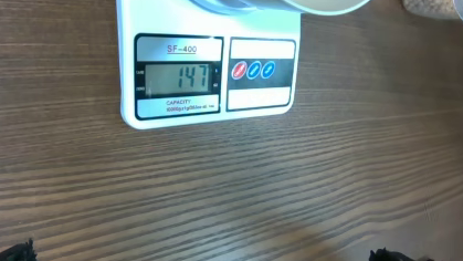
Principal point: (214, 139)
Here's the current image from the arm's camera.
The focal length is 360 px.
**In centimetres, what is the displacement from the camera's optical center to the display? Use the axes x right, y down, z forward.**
[-2.8, -4.1, 24.1]

